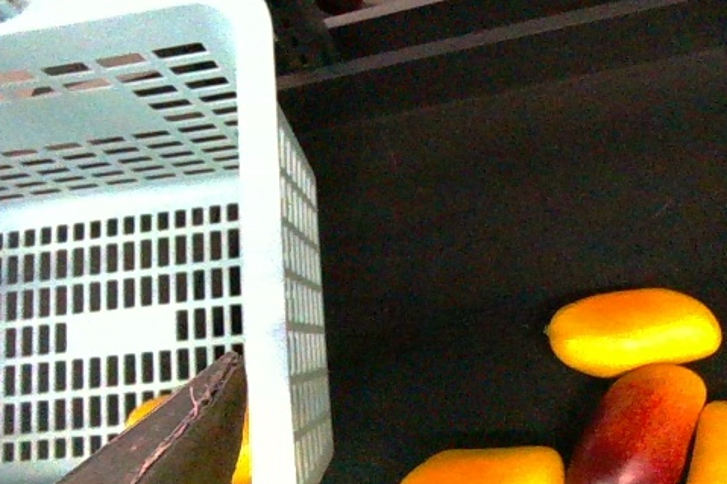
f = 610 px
Are my finger tips less than 47 cm off from the yellow-orange mango located at (610, 334)? Answer yes or no.
Answer:
Yes
What about the basket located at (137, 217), within 90 cm of the jaw tips? Answer yes or no.
Answer:
Yes
